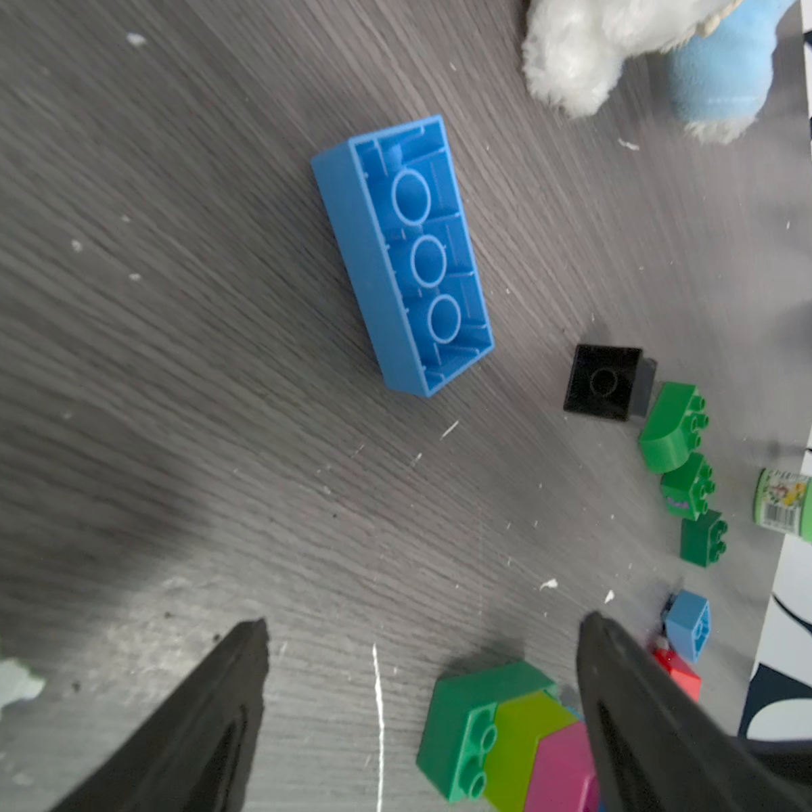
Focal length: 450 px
Operator: I'm curious how wide the blue brick at pixel <386, 178> is.
Robot: 36 millimeters
Operator: Tell me the distance from the viewpoint to the blue brick at pixel <386, 178>.
Robot: 115 millimeters
